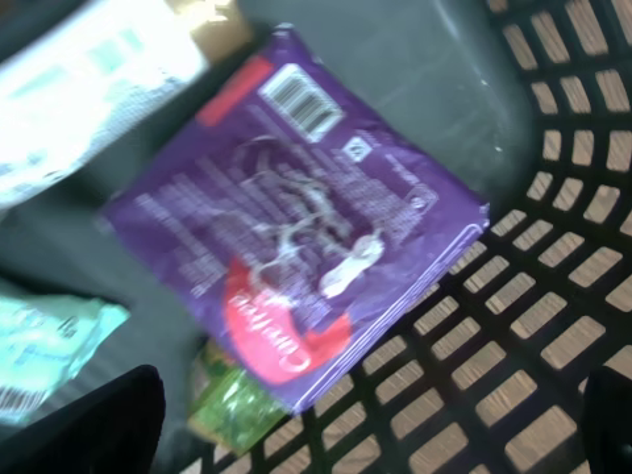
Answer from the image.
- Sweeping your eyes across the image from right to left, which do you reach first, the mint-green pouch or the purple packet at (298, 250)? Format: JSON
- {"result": "the purple packet"}
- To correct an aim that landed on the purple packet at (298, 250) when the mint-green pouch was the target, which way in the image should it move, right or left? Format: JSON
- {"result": "left"}
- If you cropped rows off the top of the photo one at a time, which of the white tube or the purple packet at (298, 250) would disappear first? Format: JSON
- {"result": "the white tube"}
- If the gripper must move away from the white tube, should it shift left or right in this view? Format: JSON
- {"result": "right"}
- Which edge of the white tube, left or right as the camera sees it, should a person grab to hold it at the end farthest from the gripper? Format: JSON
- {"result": "left"}
